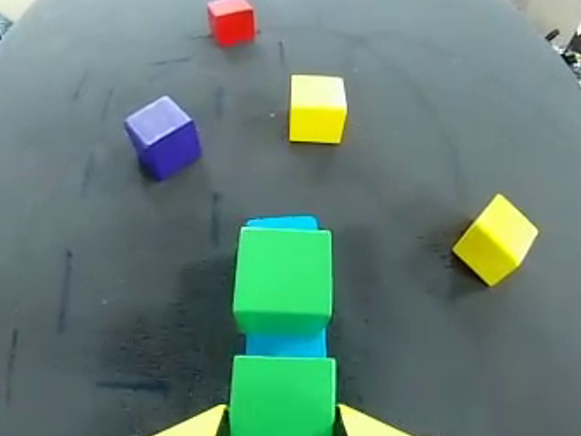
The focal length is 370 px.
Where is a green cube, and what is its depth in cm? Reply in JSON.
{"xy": [285, 395], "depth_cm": 9.6}
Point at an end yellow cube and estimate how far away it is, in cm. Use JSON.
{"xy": [320, 107], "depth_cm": 18.4}
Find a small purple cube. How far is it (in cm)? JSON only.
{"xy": [161, 131], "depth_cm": 17.5}
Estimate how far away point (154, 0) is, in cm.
29.3
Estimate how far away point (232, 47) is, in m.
0.251
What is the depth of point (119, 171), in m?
0.203
